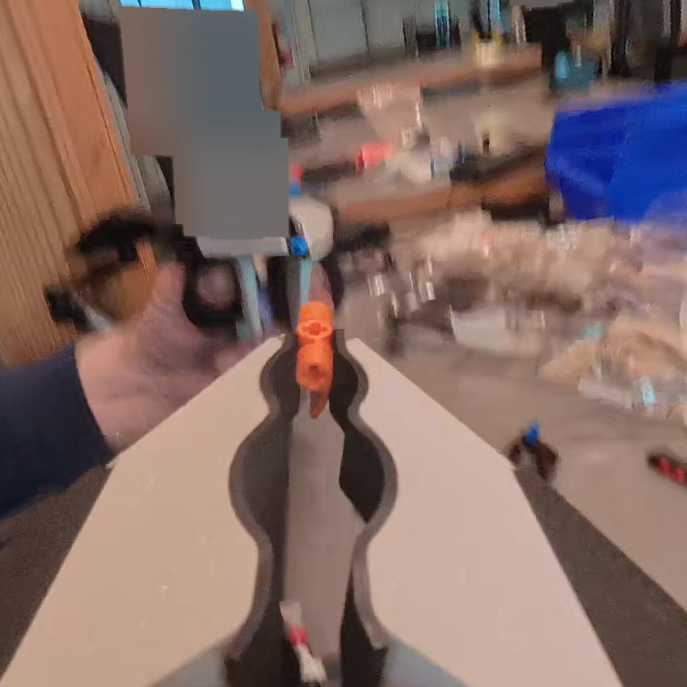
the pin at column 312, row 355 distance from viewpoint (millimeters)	131
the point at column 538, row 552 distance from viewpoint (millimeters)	80
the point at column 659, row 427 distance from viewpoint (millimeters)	354
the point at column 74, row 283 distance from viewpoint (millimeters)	625
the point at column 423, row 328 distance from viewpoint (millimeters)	492
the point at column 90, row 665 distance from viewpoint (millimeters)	63
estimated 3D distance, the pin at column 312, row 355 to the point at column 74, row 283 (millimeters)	558
